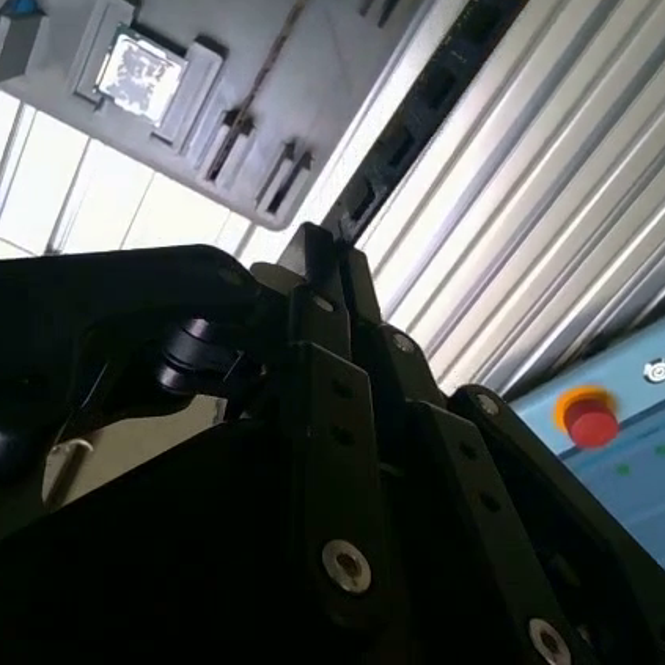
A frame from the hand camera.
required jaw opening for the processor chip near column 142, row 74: 36 mm
